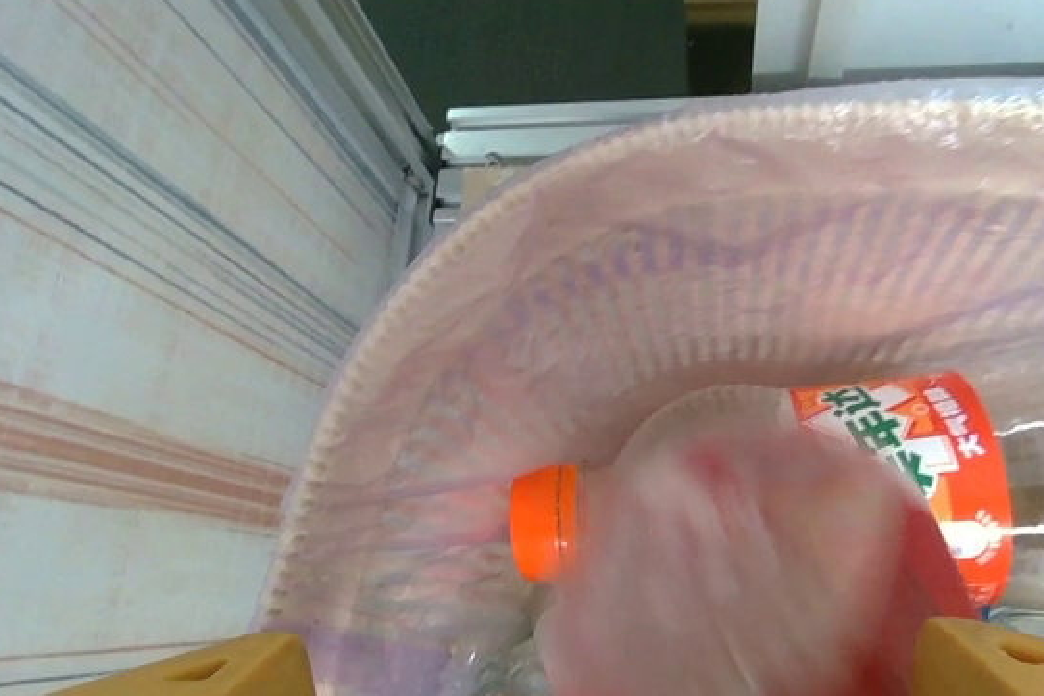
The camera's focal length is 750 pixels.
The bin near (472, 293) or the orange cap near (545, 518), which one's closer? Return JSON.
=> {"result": "bin"}
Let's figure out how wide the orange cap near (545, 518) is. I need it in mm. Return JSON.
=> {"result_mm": 16}
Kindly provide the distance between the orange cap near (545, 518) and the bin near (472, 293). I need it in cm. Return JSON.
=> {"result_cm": 7.0}
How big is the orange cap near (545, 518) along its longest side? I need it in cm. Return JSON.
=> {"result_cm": 2.8}
